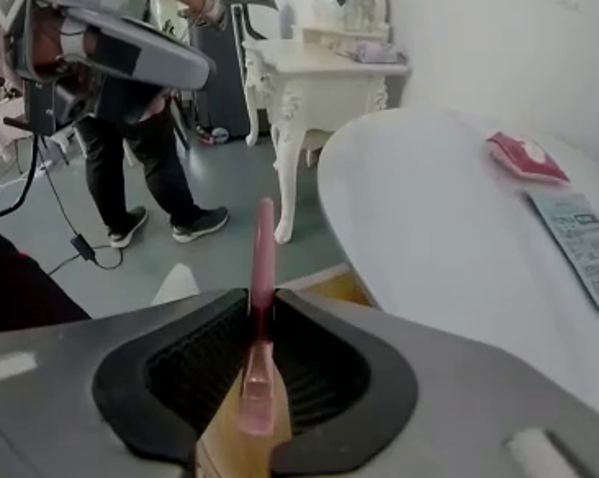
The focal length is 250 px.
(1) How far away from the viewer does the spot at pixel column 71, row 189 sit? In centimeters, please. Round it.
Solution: about 142 centimetres
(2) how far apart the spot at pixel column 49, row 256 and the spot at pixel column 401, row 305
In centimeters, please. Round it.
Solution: about 171 centimetres
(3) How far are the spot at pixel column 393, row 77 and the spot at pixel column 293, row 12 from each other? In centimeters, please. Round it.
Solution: about 121 centimetres
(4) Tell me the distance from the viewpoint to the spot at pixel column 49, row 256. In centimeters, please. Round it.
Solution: about 103 centimetres
